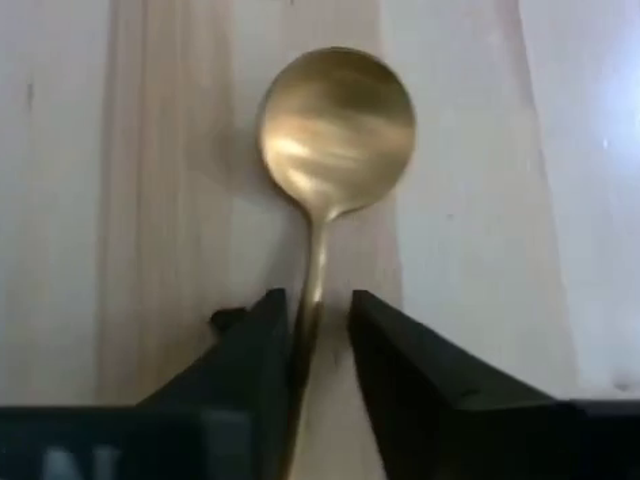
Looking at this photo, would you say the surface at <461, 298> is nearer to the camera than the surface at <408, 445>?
Nope
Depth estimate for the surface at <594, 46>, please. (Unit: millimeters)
116 millimetres
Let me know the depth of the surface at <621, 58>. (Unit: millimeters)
118 millimetres
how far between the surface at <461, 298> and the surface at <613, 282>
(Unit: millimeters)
38 millimetres
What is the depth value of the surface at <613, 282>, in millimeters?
105 millimetres
